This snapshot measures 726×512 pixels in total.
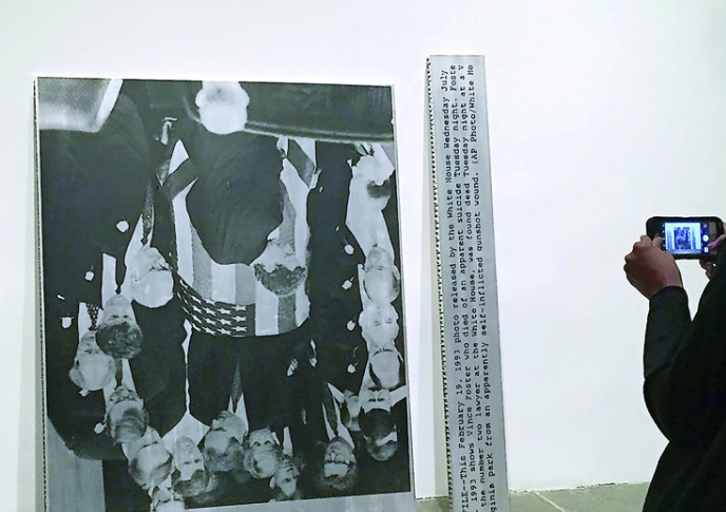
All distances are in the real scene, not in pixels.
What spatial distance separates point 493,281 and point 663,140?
0.97m

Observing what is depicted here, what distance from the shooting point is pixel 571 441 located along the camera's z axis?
14.2ft

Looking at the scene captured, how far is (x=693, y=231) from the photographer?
84.9 inches

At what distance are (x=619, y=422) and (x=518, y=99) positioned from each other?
4.43 ft

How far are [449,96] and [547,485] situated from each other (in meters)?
1.57

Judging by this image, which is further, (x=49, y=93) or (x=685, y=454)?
(x=49, y=93)

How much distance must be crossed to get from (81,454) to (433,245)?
149 cm

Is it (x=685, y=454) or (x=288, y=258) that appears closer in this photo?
(x=685, y=454)

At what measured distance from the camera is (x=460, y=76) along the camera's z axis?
4.09 meters

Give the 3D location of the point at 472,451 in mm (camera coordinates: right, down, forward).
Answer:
(400, 715, 3985)

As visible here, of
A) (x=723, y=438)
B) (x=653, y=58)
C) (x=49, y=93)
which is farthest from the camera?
(x=653, y=58)

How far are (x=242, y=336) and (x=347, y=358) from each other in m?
0.40

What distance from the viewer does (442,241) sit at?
4039 mm

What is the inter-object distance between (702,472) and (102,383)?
8.02 feet

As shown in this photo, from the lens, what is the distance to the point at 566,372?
170 inches

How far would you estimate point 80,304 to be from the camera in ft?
11.9

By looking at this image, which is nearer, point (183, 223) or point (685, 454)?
point (685, 454)

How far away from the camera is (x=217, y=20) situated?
3859 mm

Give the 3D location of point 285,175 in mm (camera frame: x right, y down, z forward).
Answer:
(-275, -284, 3861)

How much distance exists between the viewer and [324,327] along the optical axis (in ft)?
12.7

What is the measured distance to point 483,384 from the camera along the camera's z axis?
4031 millimetres

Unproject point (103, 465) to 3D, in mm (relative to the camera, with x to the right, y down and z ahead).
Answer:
(-860, 693, 3576)

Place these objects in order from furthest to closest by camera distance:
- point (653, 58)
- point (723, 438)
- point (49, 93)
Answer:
1. point (653, 58)
2. point (49, 93)
3. point (723, 438)
